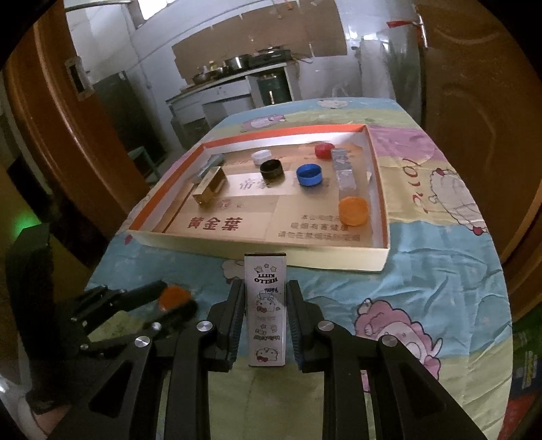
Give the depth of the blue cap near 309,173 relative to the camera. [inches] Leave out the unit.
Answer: 9.3
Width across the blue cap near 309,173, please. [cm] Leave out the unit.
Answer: 2.9
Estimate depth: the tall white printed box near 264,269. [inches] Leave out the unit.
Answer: 4.9
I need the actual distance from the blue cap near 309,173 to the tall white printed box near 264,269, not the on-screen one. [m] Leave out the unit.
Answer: 0.154
